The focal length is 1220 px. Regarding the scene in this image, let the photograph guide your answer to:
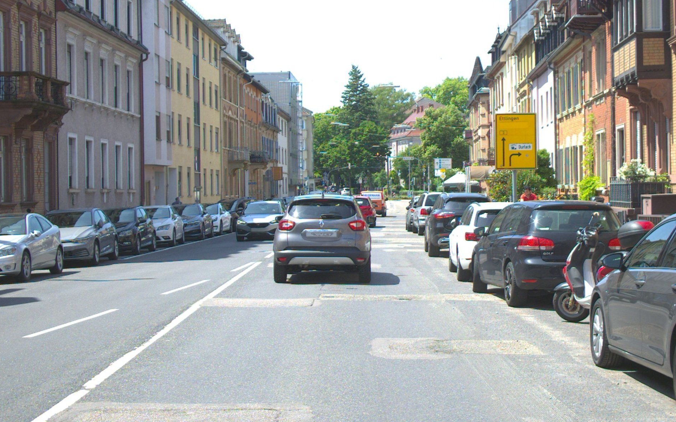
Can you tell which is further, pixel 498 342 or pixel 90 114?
pixel 90 114

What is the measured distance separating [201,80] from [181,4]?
9561 mm

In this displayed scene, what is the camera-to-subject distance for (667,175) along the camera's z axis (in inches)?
1372

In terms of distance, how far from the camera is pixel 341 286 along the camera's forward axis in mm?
22347

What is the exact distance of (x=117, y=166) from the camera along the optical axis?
48952mm

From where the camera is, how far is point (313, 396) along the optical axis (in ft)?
32.0

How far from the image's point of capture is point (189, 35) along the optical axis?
6622 centimetres

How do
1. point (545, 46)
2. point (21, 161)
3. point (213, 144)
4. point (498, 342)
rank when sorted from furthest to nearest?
point (213, 144) > point (545, 46) > point (21, 161) > point (498, 342)

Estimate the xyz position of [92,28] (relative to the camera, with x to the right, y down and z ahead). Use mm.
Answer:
(-8975, -6640, 44585)

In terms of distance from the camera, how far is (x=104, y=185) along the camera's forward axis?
46654 millimetres

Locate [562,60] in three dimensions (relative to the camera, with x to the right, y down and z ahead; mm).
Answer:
(10399, -6927, 56566)

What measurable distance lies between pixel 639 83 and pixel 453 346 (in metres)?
21.4

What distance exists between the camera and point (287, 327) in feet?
49.8

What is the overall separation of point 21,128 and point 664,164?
732 inches

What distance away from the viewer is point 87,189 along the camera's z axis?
4425 cm

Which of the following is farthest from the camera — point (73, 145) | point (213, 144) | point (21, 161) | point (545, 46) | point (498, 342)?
point (213, 144)

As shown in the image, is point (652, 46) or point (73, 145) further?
point (73, 145)

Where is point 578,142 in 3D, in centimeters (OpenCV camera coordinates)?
(1052, -297, 5337)

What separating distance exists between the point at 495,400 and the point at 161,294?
12.3 metres

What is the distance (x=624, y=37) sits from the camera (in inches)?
1597

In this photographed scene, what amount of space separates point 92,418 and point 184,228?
1304 inches

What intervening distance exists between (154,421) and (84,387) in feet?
6.11

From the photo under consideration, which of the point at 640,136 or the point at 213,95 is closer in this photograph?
the point at 640,136
